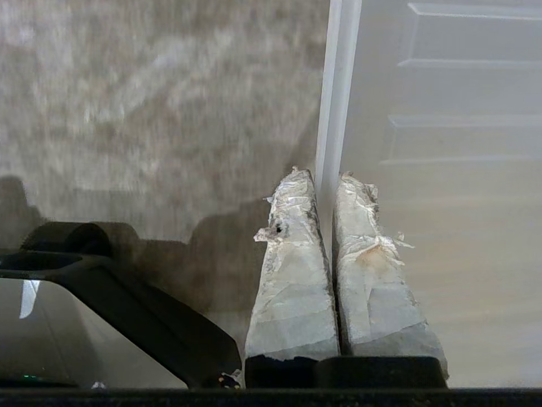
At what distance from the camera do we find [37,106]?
565mm

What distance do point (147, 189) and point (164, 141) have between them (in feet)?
0.255

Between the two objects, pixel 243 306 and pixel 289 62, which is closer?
pixel 289 62

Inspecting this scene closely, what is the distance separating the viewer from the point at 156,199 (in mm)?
565

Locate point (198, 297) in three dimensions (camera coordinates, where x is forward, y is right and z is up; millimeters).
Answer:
(579, -114, -149)

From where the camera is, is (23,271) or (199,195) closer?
(23,271)

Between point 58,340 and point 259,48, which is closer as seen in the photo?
point 58,340

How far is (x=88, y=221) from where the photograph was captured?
58.0 centimetres

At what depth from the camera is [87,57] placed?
549 mm

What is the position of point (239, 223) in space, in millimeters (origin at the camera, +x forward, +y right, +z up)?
(558, -47, -30)

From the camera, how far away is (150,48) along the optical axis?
53.9cm

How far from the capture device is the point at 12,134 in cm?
57.4

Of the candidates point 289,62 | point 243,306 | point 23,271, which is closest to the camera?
point 23,271

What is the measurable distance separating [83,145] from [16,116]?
0.362 feet

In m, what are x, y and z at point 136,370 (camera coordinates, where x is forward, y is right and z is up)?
(0.342, -0.125, -0.155)

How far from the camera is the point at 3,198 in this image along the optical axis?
0.589 m

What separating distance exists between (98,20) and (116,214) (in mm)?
286

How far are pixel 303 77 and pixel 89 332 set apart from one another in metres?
0.410

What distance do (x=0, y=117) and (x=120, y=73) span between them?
0.657ft

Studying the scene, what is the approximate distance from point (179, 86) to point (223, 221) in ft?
0.688

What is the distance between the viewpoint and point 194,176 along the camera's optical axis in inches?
21.86

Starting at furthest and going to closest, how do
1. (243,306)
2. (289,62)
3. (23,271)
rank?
(243,306), (289,62), (23,271)

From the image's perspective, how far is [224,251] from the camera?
1.858 feet
